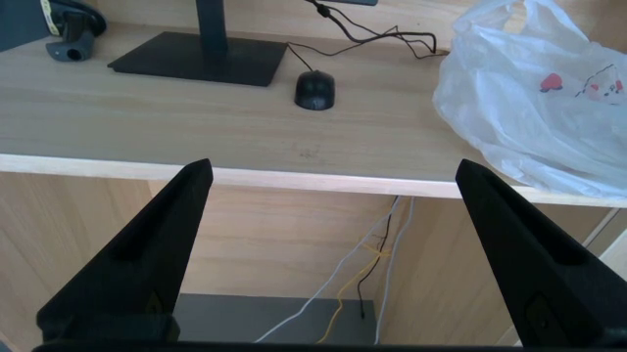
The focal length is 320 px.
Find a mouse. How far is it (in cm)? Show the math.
Pixel: (314, 98)
Edge pixels: (296, 90), (334, 90)
Size in the image = 334 - 296 = 38 px
True size: about 4.7 cm
Distance from the camera = focal length * true size / size in the image = 320 * 4.7 / 38 = 39.6 cm
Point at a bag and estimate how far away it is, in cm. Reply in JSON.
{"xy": [530, 98], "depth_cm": 27.4}
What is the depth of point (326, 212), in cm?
92.6
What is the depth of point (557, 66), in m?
0.437
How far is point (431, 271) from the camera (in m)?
0.726
